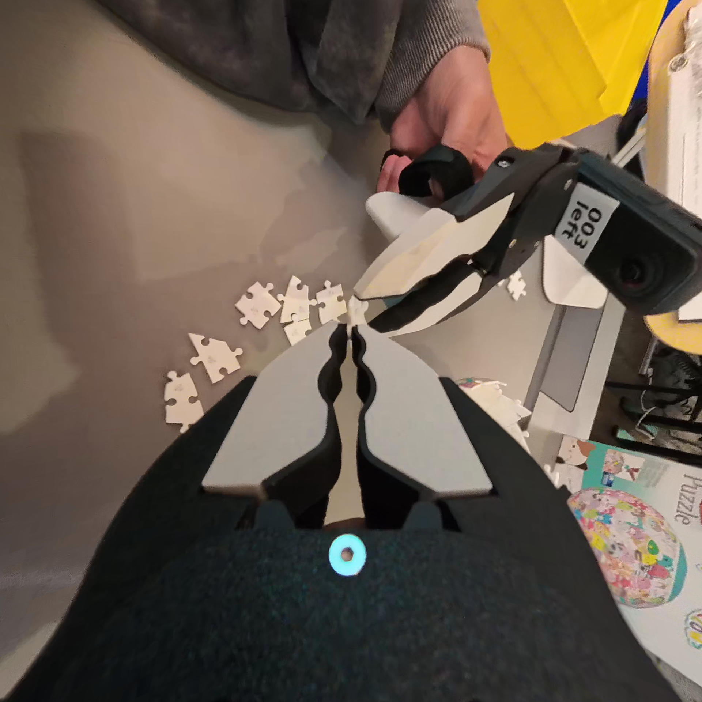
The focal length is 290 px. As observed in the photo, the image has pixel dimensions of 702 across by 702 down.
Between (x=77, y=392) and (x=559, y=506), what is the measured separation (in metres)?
0.253

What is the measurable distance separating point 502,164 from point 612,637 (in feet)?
0.550

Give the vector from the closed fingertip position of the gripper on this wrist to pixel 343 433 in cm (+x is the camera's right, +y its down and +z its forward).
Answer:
(-0.7, 8.7, 13.3)

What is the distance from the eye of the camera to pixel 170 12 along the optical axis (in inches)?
7.53

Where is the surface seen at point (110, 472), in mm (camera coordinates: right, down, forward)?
(-161, 82, 198)

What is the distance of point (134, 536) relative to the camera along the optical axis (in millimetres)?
54

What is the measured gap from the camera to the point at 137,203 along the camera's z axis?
0.654 ft

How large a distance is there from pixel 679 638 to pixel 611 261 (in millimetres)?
382

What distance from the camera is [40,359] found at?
0.590 ft

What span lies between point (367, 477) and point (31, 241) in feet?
0.792

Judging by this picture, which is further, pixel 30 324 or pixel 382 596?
pixel 30 324

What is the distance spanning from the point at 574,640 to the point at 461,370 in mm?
317

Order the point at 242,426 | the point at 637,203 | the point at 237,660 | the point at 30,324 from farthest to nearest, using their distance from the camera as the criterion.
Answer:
1. the point at 30,324
2. the point at 637,203
3. the point at 242,426
4. the point at 237,660

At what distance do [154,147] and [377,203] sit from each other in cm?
16.6

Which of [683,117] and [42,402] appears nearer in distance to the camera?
[42,402]

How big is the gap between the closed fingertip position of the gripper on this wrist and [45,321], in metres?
0.191

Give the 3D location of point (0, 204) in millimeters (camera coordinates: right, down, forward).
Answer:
(-202, -85, 170)

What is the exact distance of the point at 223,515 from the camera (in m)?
0.058

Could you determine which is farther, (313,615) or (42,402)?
(42,402)

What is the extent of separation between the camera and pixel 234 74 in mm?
215

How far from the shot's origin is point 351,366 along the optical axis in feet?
0.911

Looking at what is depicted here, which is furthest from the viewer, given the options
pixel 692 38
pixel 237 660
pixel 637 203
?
pixel 692 38

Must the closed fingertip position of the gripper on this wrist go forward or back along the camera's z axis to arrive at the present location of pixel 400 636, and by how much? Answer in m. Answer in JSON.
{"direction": "back", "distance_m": 0.102}

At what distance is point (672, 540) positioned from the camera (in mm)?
311

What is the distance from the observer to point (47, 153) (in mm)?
179

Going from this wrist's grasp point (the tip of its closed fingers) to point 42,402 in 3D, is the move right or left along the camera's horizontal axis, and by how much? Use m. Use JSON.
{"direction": "left", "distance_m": 0.189}

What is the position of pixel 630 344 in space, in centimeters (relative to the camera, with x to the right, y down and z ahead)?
(186.2, -4.0, 195.9)
